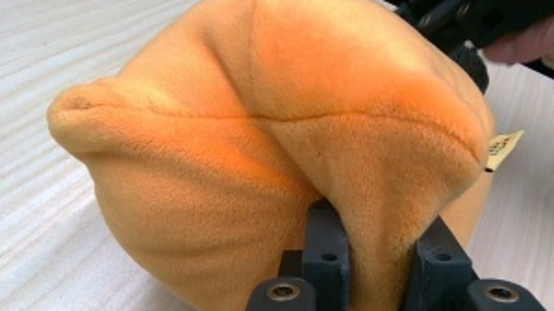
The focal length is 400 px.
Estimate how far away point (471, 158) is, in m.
0.08
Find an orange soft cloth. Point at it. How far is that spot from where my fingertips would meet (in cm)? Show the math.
Where the fingertips would meet: pixel (367, 237), depth: about 11.4 cm
Orange soft cloth: pixel (288, 102), depth: about 9.6 cm
Ahead = object depth - fingertip depth = 9.6 - 11.4 = -1.8 cm
Right of the fingertips: about -2.0 cm
Down from the fingertips: about -3.3 cm
Total distance = sqrt(ahead^2 + right^2 + down^2) = sqrt((-1.8)^2 + (-2.0)^2 + (-3.3)^2) = 4.3 cm
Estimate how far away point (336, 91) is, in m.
0.10
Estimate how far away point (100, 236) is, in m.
0.17
